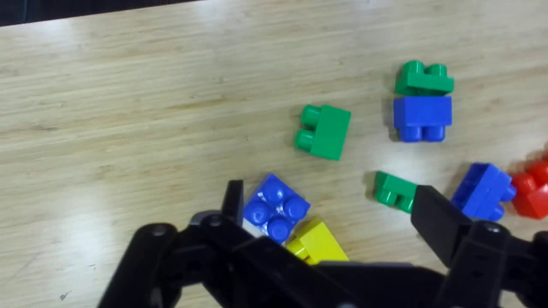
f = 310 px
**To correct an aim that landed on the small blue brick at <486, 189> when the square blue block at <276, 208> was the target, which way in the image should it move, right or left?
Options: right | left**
left

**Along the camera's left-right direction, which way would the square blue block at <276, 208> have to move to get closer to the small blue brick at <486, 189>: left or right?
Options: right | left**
right

